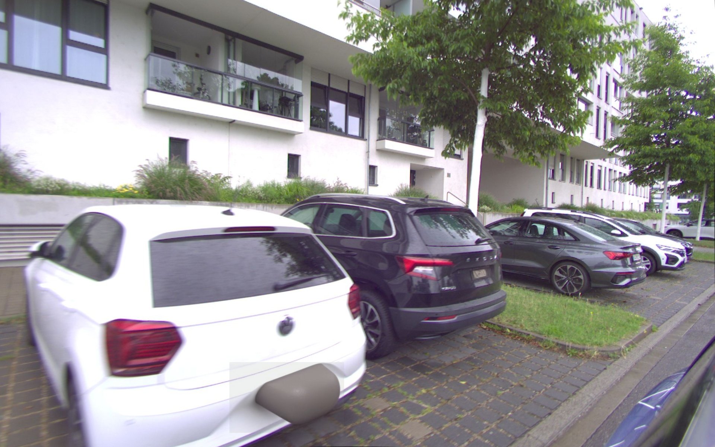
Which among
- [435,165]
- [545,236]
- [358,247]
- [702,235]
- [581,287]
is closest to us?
[358,247]

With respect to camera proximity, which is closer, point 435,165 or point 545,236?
point 545,236

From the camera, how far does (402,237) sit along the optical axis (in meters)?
3.54

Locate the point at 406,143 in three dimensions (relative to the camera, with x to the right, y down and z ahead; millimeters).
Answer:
(2439, -3284, 16724)

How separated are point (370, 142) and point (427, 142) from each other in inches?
139

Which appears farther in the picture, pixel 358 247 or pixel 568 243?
pixel 568 243

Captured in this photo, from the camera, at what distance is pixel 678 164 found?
14945mm

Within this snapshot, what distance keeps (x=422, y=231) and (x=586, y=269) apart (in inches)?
198

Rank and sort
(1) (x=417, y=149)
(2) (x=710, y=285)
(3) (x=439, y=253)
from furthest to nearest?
1. (1) (x=417, y=149)
2. (2) (x=710, y=285)
3. (3) (x=439, y=253)

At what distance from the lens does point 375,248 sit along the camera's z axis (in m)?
3.66

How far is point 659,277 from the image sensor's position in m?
9.61

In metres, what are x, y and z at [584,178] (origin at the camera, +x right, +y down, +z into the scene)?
(21.45, -3.62, 34.25)

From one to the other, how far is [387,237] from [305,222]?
124cm

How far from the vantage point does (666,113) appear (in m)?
14.9

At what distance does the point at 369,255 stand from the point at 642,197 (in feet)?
190

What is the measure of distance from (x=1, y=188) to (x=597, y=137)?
32362mm

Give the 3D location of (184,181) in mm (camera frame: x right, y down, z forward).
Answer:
(-4000, -873, 8806)

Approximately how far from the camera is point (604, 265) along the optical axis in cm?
670

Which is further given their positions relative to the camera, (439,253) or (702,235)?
(702,235)

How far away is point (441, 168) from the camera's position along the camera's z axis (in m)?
19.7

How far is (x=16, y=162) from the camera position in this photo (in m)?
8.02

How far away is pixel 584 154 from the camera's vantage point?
3243 cm

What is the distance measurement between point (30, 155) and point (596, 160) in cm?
4178
